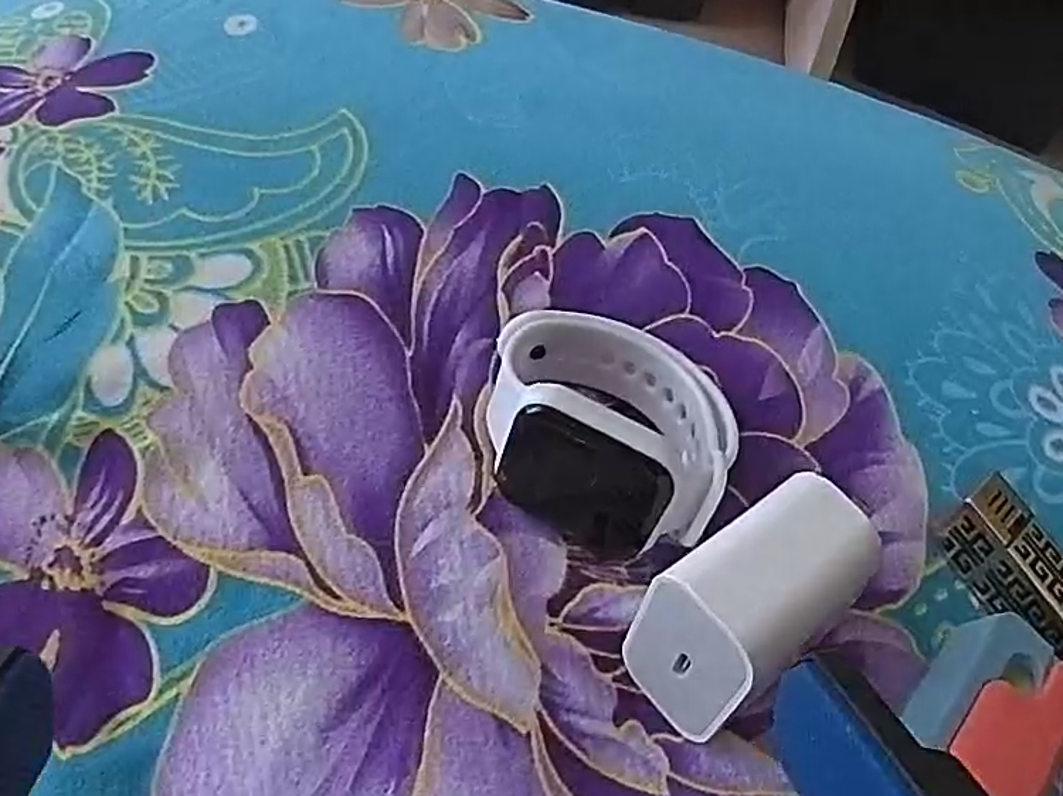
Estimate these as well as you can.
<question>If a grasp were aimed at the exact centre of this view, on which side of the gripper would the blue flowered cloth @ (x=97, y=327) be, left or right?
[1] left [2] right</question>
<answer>[1] left</answer>
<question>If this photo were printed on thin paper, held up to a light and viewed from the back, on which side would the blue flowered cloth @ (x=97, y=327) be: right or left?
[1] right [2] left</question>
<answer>[1] right</answer>
